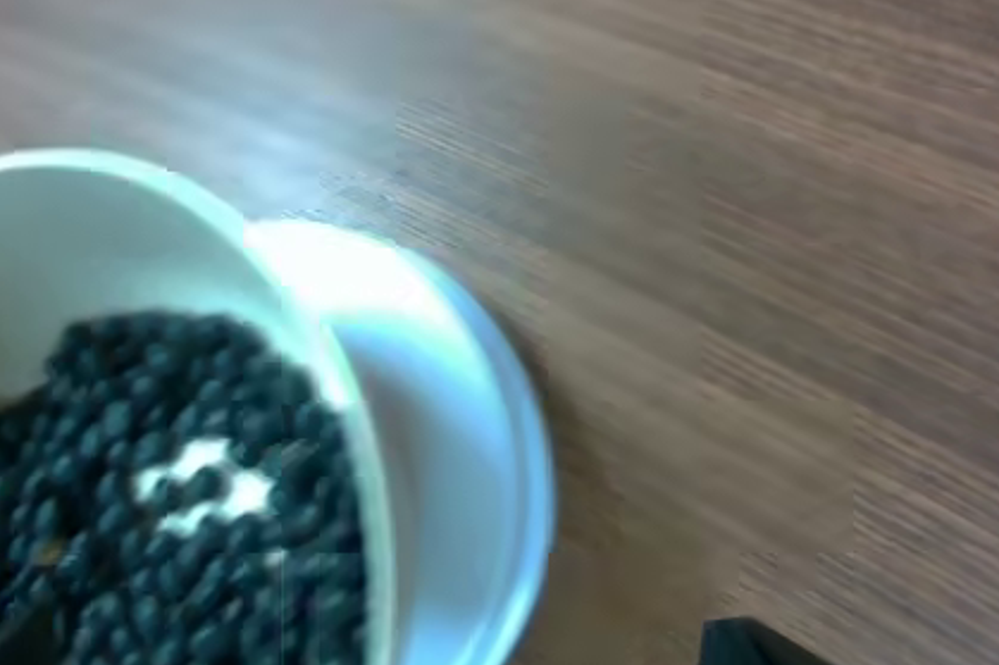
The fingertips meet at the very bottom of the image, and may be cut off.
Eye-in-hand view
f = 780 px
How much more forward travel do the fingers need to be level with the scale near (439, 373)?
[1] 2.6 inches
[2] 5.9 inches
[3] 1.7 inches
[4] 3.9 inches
4
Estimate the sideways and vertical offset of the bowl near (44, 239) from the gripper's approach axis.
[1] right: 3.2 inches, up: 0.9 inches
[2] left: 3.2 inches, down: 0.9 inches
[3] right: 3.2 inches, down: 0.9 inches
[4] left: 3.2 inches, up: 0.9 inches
4
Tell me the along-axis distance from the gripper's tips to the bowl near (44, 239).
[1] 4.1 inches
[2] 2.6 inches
1
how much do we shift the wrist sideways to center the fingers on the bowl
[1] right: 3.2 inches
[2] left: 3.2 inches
2
